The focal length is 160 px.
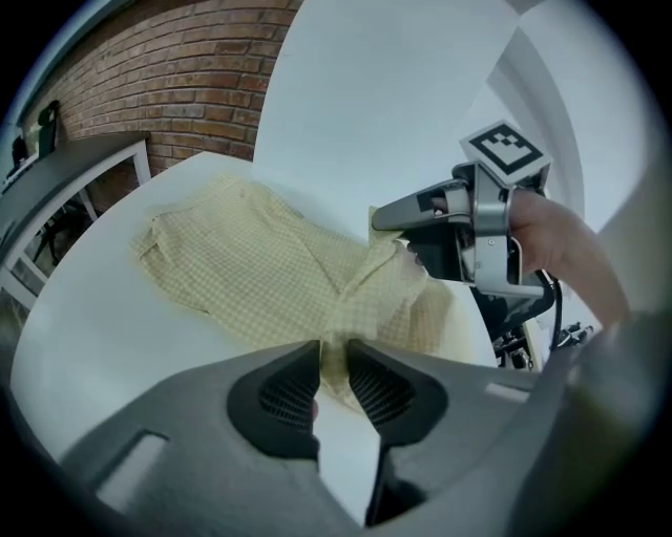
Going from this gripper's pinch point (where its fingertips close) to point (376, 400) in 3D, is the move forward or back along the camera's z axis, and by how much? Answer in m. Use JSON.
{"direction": "back", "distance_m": 0.032}

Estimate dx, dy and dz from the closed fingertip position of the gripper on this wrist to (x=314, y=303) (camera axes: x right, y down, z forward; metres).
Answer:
(-0.030, -0.011, 0.057)

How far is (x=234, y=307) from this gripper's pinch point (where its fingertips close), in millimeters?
105

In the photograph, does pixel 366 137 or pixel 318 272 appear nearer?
pixel 318 272

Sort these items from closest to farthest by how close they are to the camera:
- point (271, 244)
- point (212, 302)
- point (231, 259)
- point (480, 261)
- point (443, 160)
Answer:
point (480, 261) → point (212, 302) → point (231, 259) → point (271, 244) → point (443, 160)

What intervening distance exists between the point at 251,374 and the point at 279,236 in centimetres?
18.3

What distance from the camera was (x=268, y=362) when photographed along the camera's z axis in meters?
0.07

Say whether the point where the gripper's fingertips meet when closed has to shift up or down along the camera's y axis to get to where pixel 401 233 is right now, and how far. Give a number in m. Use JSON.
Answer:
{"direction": "up", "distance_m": 0.088}

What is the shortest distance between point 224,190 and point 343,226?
0.23m

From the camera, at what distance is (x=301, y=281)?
0.587ft

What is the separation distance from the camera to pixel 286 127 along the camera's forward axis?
277 millimetres

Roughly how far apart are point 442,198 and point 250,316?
0.21 m

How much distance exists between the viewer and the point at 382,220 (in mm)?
167

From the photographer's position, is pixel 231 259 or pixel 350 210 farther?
pixel 350 210

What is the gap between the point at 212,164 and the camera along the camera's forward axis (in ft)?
0.88

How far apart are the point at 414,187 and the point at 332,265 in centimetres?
33.1

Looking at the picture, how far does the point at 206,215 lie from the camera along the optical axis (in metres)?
0.18

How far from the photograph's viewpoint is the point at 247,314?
133mm

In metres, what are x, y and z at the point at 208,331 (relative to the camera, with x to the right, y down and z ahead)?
(-0.111, 0.060, 0.112)

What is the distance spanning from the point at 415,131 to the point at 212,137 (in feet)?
2.18

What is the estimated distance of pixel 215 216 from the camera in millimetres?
190

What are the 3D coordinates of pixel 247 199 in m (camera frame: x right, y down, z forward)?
(-0.148, -0.110, 0.237)

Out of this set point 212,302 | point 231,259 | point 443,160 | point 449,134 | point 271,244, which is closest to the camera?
point 212,302

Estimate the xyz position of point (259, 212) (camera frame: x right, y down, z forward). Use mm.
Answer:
(-118, -82, 230)

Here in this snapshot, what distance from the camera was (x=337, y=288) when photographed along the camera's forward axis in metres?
0.19

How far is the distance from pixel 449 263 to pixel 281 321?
189 mm
